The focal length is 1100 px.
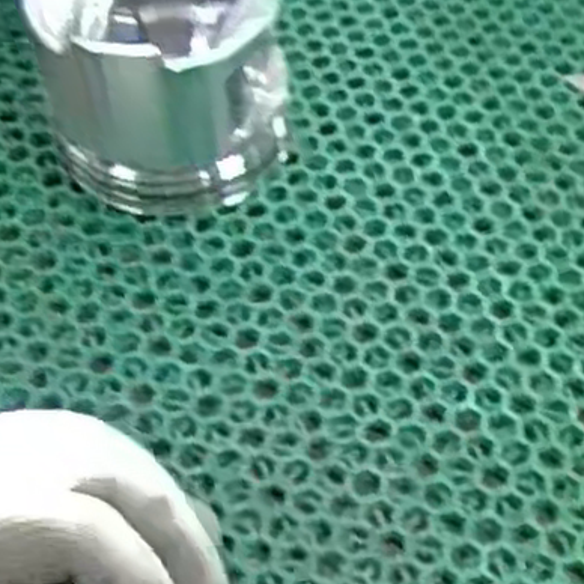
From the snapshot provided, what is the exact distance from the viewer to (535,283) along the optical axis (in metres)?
0.416

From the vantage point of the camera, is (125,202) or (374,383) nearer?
(374,383)

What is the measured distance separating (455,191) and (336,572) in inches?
6.65

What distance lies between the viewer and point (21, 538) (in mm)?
285

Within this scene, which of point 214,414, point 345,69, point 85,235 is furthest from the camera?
point 345,69

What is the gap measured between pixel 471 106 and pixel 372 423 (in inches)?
6.51

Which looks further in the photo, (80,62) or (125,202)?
(125,202)

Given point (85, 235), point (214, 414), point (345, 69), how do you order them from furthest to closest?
1. point (345, 69)
2. point (85, 235)
3. point (214, 414)

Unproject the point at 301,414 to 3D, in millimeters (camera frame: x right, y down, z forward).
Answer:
(3, 43, 382)

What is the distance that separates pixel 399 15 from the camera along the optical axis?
51.1 centimetres

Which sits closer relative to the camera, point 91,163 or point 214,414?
point 214,414

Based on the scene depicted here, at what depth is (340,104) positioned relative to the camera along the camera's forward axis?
1.559 feet

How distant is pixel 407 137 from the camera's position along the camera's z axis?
464mm

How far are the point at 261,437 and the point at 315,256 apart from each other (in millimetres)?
82

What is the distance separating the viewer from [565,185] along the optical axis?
445mm

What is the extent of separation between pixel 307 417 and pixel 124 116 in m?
0.130

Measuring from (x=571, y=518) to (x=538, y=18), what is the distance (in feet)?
0.847

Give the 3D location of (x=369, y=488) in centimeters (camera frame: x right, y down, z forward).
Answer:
(2.6, 6.6, 36.6)

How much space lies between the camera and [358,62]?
493mm

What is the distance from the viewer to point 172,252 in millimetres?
430

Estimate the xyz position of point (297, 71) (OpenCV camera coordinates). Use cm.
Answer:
(0.3, -9.6, 48.9)

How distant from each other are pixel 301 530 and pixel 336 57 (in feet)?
0.750

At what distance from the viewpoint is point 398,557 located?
349 mm
